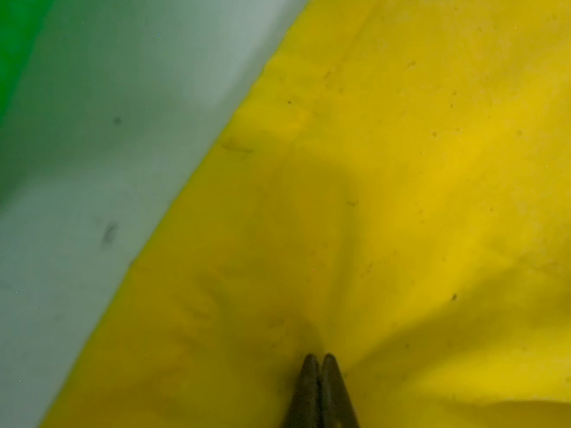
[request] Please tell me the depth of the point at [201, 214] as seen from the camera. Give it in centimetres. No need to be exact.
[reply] 10 centimetres
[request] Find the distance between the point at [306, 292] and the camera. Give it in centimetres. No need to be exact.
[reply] 10 centimetres
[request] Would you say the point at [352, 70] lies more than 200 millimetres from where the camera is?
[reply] No
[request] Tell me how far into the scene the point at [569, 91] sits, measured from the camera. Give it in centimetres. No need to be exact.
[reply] 10 centimetres
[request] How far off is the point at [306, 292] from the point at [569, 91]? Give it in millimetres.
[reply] 121 millimetres
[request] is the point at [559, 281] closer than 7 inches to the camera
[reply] Yes
